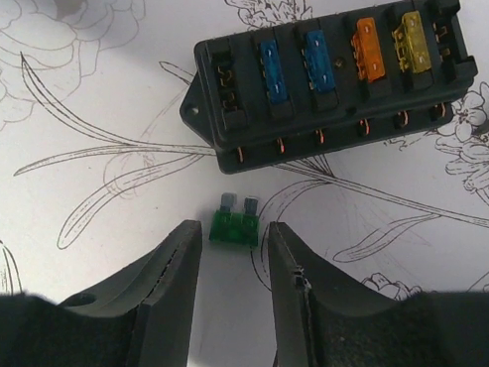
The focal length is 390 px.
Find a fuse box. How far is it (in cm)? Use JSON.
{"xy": [314, 86], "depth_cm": 12.4}
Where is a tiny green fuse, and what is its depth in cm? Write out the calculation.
Position in the image: (238, 228)
Opposite edges: (214, 216), (258, 222)
Apparent size = sqrt((258 - 214)**2 + (222 - 216)**2) = 44 px
Actual size ~ 1.7 cm
Depth = focal length * actual size / apparent size = 390 * 1.7 / 44 = 15.1 cm
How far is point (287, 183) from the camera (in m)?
0.156
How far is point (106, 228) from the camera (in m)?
0.153
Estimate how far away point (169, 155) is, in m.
0.155
